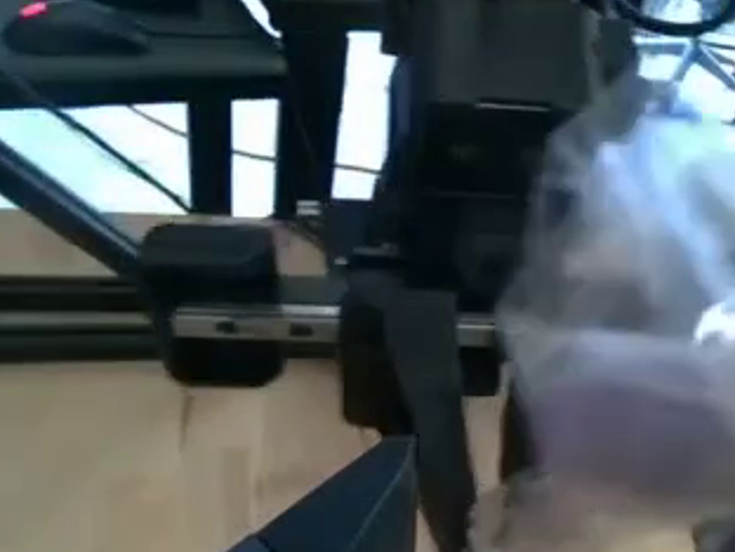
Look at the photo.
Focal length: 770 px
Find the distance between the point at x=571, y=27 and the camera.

0.200 m

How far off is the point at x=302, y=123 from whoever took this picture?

0.908 m

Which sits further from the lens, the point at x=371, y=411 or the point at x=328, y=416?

the point at x=328, y=416

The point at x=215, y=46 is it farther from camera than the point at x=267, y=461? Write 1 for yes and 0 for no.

1

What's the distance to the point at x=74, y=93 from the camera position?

0.789 m

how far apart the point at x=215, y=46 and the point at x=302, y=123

0.122 m

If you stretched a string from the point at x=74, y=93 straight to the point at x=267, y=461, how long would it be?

0.449 m

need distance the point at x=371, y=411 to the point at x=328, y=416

0.338 m

